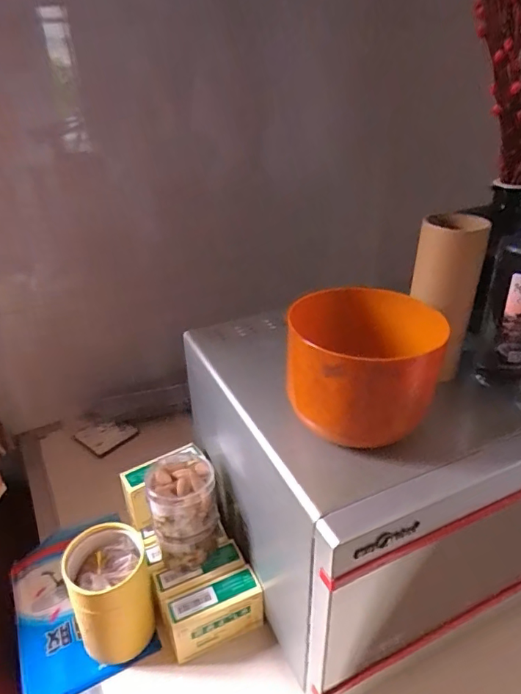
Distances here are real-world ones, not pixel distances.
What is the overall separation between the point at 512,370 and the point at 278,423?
0.28 metres

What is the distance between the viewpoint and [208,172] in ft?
2.32

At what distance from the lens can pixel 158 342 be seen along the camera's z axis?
1364 millimetres

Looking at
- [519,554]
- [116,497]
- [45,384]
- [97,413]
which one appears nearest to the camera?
[519,554]

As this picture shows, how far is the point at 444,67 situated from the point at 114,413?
29.55 inches

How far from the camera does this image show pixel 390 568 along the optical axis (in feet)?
1.97

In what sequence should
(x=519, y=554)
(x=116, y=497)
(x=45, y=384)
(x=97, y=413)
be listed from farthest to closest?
(x=45, y=384) > (x=116, y=497) > (x=97, y=413) > (x=519, y=554)

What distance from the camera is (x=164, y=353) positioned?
138.8cm

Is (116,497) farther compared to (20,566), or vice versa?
(116,497)

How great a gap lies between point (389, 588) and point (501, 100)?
56.7 cm

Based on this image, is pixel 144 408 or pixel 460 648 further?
pixel 144 408

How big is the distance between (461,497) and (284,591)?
26.0cm

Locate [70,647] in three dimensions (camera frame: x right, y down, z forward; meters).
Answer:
(-0.218, 0.343, 0.549)

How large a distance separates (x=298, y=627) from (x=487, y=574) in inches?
10.28

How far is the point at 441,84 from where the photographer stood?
70.8 centimetres

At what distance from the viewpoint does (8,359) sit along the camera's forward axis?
4.311ft

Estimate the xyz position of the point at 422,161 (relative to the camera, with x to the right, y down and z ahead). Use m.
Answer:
(0.292, -0.336, 0.867)

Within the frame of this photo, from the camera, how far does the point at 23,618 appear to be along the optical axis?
1.917ft

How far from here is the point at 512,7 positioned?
0.44m

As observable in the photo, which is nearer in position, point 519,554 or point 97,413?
point 519,554

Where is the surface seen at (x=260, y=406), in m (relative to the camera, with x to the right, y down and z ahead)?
(0.000, 0.078, 0.633)

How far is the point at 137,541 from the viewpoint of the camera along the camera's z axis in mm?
545

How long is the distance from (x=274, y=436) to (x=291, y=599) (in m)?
0.19
